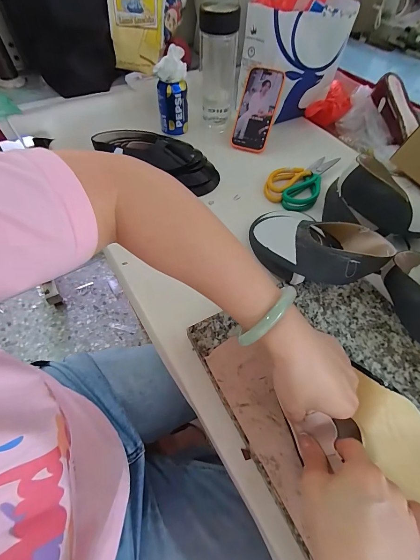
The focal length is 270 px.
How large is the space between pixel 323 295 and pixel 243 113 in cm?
47.0

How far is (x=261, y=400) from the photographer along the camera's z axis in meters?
0.322

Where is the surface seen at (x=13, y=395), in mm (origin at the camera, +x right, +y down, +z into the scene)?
(-160, 94, 220)

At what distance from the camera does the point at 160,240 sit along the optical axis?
226 mm

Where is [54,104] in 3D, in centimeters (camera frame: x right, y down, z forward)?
(-36.0, -40.3, 62.5)

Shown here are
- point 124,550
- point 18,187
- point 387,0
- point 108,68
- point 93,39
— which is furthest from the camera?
point 387,0

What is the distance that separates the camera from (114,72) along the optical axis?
27.16 inches

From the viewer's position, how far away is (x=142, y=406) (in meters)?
0.447

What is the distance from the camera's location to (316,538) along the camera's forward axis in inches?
8.12

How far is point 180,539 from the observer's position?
1.174 feet

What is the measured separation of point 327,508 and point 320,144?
0.673 metres

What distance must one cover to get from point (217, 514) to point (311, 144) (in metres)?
0.731

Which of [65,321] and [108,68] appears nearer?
[108,68]

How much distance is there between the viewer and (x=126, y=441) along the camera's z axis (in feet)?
1.282

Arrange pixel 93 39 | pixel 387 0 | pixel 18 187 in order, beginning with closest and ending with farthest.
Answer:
pixel 18 187, pixel 93 39, pixel 387 0

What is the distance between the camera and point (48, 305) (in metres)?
1.201

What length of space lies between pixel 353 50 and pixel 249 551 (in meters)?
1.422

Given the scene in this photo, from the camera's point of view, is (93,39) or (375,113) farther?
(375,113)

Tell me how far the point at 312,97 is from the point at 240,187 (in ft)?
1.160

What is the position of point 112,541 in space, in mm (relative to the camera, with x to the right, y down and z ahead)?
(-114, 303, 314)

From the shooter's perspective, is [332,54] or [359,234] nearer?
[359,234]

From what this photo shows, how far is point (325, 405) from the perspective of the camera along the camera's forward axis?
9.50 inches

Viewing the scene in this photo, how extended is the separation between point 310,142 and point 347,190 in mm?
261
